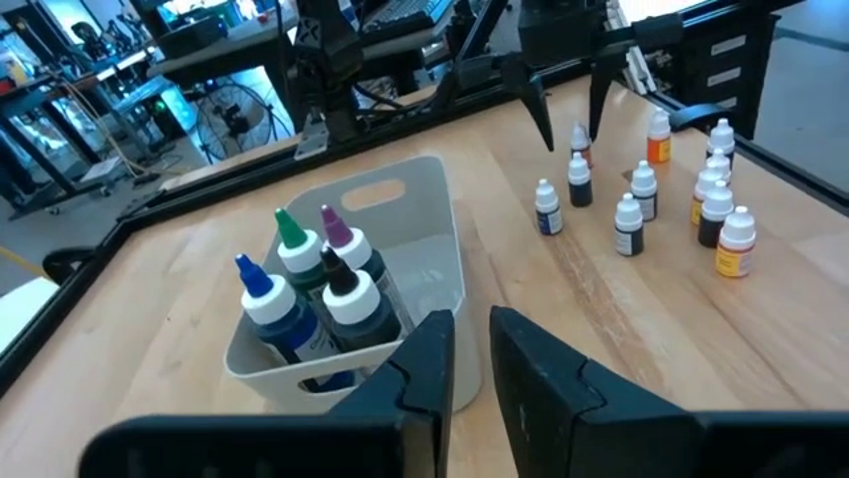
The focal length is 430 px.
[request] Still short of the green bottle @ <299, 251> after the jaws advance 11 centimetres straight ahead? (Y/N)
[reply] Y.
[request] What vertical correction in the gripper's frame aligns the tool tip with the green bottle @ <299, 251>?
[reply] Shift 4.1 centimetres down.
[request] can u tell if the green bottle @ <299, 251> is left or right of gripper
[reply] That's left.
